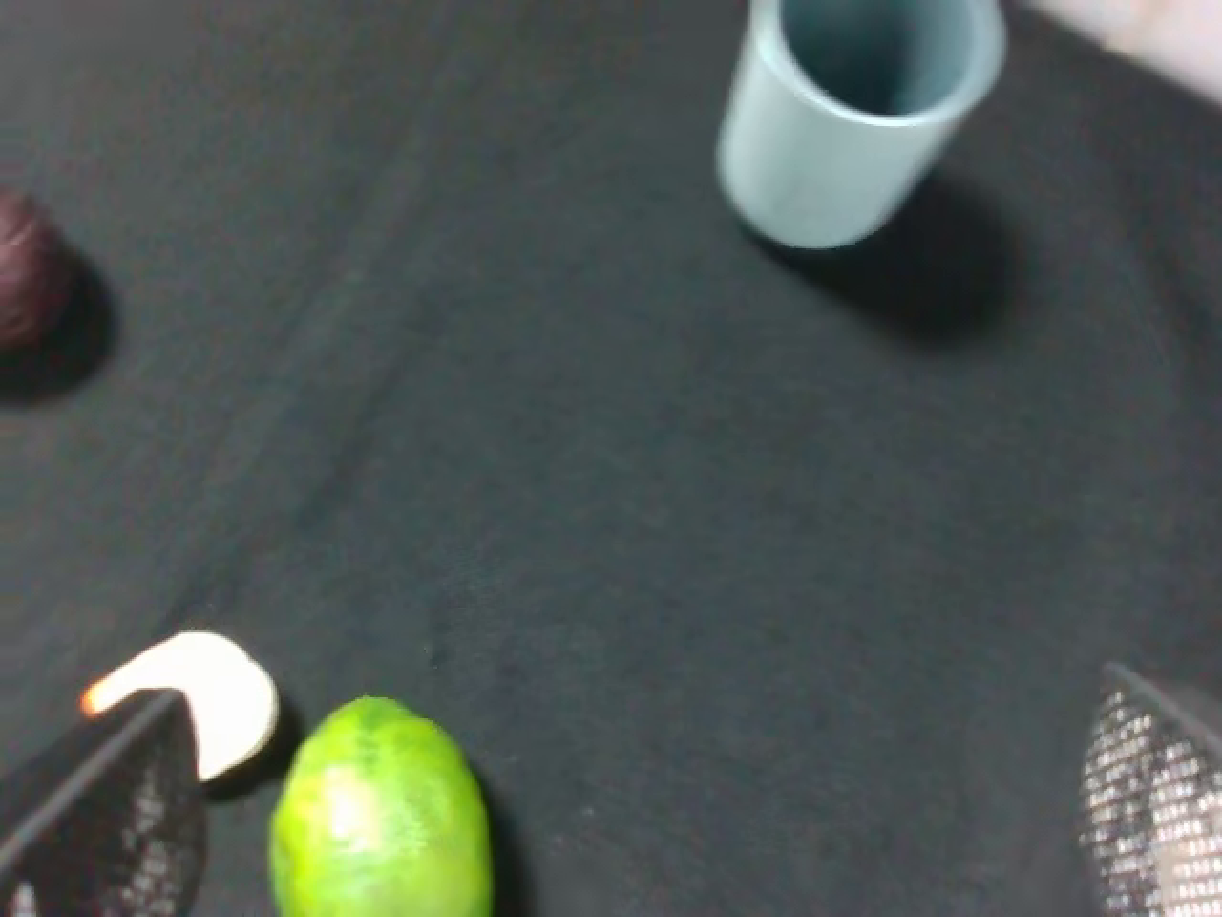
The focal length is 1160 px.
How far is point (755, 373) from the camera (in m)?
0.432
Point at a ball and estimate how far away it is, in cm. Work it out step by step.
Pixel: (35, 266)
Edges: (36, 203), (36, 341)
Span in pixels = 341 − 203 = 138 px
True span ≈ 4.5 cm
Distance = focal length × true span ÷ span in pixels = 1160 × 4.5 ÷ 138 = 37.8 cm
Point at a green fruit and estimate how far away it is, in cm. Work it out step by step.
Pixel: (379, 822)
Edges: (277, 807), (484, 807)
Span in pixels = 484 − 277 = 207 px
True span ≈ 5.9 cm
Distance = focal length × true span ÷ span in pixels = 1160 × 5.9 ÷ 207 = 33.1 cm
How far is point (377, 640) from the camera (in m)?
0.396
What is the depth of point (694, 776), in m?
0.394
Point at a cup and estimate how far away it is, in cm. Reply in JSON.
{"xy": [846, 65], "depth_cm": 42.6}
